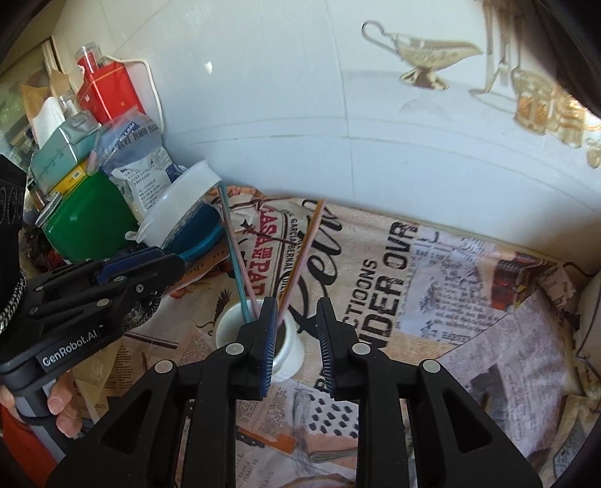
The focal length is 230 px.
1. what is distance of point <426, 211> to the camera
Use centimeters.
roughly 30.9 cm
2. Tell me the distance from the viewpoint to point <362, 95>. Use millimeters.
roughly 223 mm
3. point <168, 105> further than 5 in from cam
yep
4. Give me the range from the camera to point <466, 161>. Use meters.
roughly 0.218 m
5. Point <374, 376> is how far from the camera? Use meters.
roughly 0.063 m
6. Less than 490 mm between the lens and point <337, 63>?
yep
